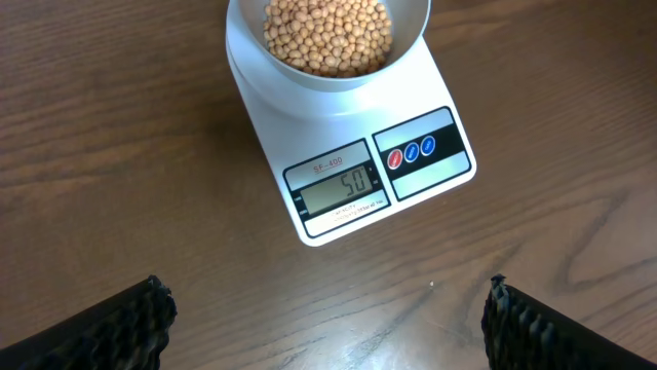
I'm about to grab the display. How wide is it in centimeters? Leave out the unit.
Answer: 1.9
How far does the display extend at its longest in centimeters? Leave out the unit.
Answer: 5.1
Along the viewing direction, how far away is the white scale in centimeters? Leave out the unit.
Answer: 25.2
Tell me the distance between the display near 347,185 and the white scale near 359,164. Measure in centimeters. Leave out the unit.
Answer: 1.8
From where this photo was taken, how far away is the display in centimeters? Leave out the unit.
Answer: 25.1
